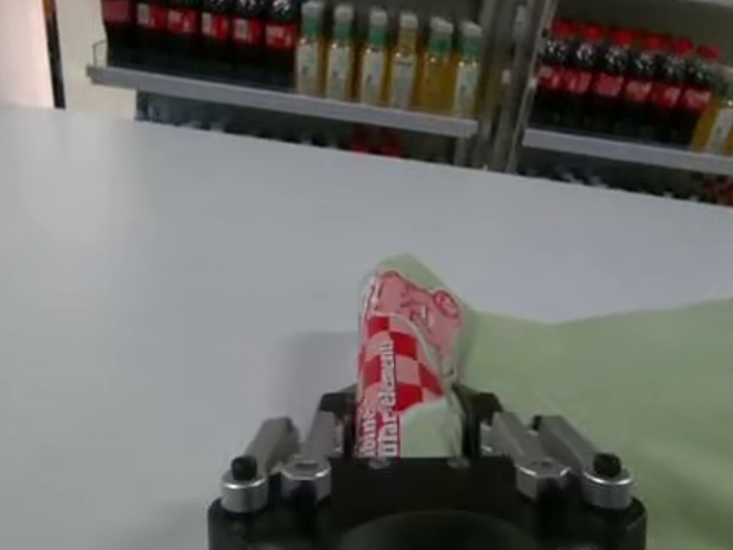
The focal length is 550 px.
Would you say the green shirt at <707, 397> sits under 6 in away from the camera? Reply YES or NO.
NO.
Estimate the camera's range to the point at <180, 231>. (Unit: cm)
36.5 cm.
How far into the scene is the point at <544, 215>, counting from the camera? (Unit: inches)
19.5 in.
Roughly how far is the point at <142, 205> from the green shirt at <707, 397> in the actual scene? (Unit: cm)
36.9 cm.
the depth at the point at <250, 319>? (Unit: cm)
28.6 cm.
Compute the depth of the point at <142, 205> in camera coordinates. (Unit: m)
0.394 m.
